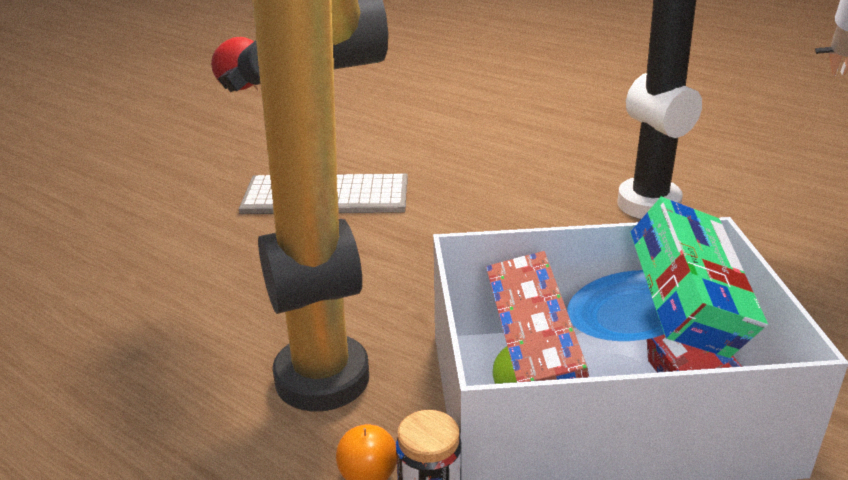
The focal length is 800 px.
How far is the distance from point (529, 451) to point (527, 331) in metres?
0.14

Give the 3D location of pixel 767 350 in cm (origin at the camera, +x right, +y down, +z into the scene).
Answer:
(42.1, 13.5, 98.0)

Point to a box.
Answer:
[696, 279]

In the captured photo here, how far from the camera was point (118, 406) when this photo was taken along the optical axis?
1.03 m

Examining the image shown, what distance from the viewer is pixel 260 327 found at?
3.826ft

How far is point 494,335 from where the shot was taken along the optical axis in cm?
113.5

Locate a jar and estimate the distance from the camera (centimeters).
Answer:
(428, 447), 79.4 centimeters

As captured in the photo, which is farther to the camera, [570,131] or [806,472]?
[570,131]

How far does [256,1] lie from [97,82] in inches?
58.78

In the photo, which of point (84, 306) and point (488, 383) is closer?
point (488, 383)

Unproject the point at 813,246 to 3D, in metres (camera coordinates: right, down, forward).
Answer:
(0.644, 0.011, 1.323)

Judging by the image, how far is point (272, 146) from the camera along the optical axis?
828 mm

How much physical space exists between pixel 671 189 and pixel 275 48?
2.947 ft

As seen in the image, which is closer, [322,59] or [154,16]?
[322,59]

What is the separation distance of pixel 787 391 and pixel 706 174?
2.580ft

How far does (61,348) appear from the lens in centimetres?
113.4

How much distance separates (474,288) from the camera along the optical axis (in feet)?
3.59

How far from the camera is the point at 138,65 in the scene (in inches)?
84.58

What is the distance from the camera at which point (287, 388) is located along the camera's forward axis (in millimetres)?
1007
